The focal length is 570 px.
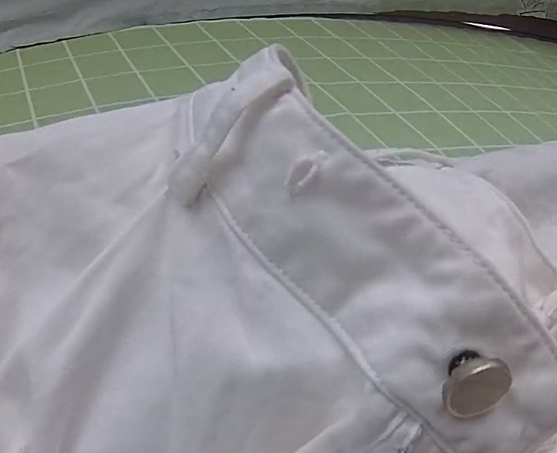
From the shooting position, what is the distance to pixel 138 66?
0.385 meters

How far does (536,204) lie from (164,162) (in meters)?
0.213

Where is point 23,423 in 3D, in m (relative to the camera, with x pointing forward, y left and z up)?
(0.127, 0.065, -0.049)

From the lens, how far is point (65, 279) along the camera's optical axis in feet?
0.490

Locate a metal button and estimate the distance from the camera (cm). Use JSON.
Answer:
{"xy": [475, 390], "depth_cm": 11.2}

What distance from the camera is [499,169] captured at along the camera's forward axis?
0.275 m

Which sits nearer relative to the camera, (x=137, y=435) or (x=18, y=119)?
(x=137, y=435)

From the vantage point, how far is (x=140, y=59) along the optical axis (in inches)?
15.56

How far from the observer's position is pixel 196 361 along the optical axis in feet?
0.444

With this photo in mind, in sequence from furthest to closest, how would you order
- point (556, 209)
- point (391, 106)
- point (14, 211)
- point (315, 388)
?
point (391, 106) → point (556, 209) → point (14, 211) → point (315, 388)

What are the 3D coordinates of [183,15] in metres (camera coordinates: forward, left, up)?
(0.467, 0.076, 0.188)

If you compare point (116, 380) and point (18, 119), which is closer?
point (116, 380)

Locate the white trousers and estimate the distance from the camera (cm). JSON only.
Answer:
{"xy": [67, 356], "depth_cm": 13.3}

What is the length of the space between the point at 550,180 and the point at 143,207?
23.9 centimetres

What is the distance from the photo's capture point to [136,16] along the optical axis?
45.0cm

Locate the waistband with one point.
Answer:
[385, 273]

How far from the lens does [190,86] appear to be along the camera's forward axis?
0.363 metres

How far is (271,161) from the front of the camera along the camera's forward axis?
5.71 inches

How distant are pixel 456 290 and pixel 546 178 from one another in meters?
0.215

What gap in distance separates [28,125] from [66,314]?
0.207 m
